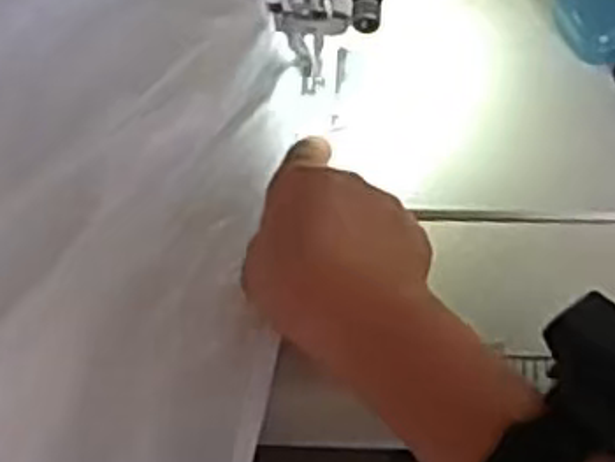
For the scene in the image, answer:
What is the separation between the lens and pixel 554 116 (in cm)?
59.1

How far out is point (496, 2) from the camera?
0.64 meters

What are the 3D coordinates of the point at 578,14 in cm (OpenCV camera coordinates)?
(15.0, -12.0, 59.6)

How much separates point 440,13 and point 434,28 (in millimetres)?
13

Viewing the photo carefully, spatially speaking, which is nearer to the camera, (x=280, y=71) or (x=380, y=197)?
(x=380, y=197)

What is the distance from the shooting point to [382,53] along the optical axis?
24.50 inches

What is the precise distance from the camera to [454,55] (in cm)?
62.1

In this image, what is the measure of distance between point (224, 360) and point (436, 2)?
0.922ft

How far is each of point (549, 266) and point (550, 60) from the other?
5.29 inches

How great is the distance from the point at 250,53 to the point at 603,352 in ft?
0.93

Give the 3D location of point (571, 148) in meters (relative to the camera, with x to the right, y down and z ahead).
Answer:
(0.142, -0.044, 0.578)

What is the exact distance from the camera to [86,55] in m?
0.63

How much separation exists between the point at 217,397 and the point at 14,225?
15.5 cm

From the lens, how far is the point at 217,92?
1.929 ft

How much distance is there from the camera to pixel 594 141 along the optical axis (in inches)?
22.72

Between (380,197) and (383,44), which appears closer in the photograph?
(380,197)

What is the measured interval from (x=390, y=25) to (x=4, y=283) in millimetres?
265

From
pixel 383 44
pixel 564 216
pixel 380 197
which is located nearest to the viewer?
pixel 380 197

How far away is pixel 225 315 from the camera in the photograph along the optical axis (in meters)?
0.49

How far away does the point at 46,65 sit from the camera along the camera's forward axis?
63.1cm

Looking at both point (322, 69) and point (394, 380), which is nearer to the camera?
point (394, 380)

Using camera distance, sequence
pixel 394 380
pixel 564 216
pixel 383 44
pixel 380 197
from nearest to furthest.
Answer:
1. pixel 394 380
2. pixel 380 197
3. pixel 564 216
4. pixel 383 44

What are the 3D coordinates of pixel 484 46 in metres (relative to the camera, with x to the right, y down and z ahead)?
(0.102, -0.106, 0.621)
